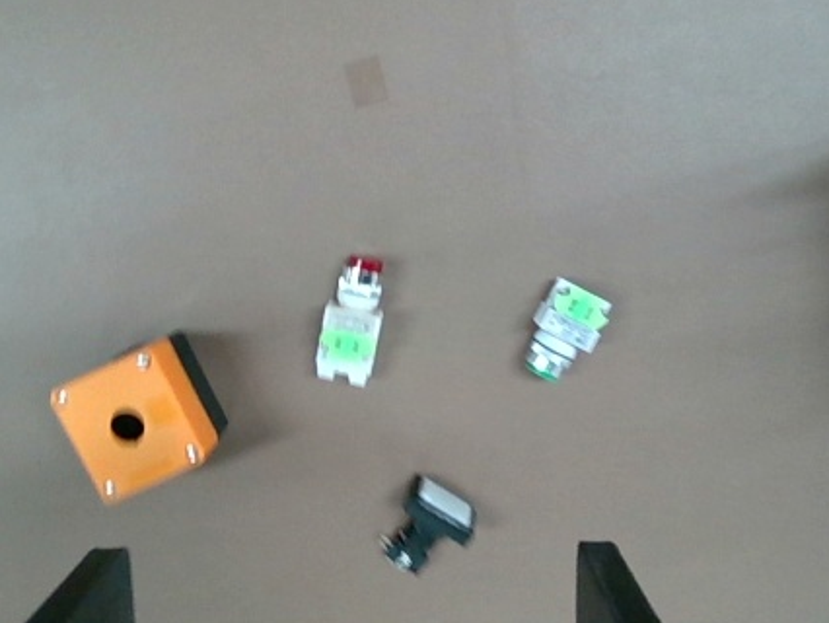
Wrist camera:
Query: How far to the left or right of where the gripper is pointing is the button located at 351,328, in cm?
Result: left 2.6
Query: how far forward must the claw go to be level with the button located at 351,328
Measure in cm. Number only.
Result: 32.3
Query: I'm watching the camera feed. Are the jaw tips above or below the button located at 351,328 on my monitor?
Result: below
